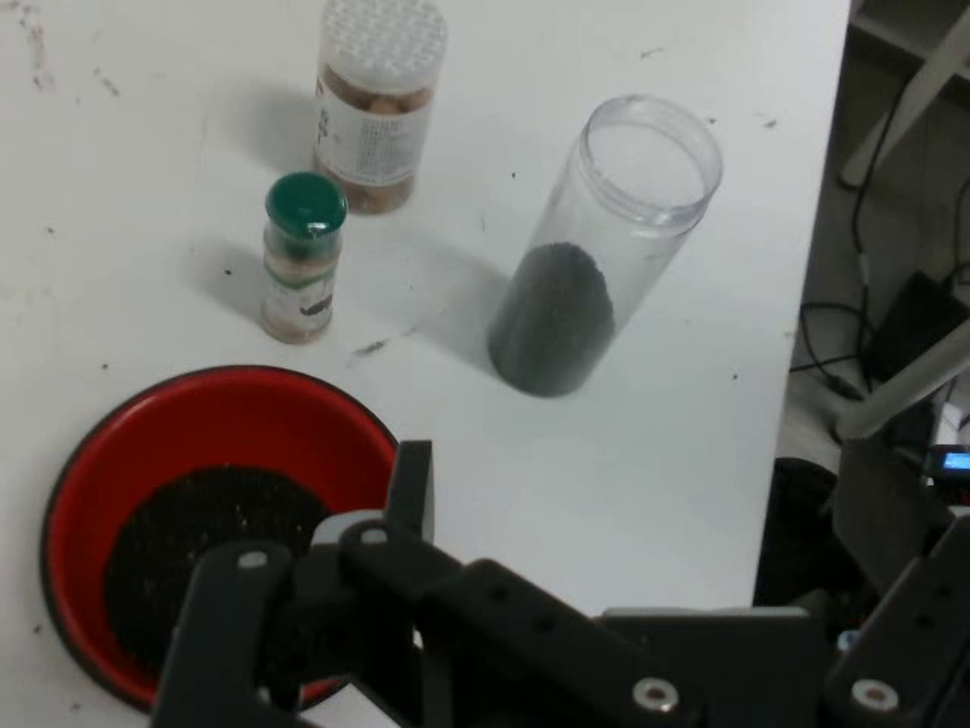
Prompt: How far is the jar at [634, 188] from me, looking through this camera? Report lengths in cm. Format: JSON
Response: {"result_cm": 38.6}

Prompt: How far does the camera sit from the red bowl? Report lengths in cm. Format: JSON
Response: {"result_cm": 44.0}

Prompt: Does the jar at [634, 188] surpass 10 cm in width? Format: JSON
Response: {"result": false}

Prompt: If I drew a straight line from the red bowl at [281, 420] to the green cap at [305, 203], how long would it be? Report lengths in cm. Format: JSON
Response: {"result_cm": 10.3}

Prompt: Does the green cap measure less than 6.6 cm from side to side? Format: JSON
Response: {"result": true}

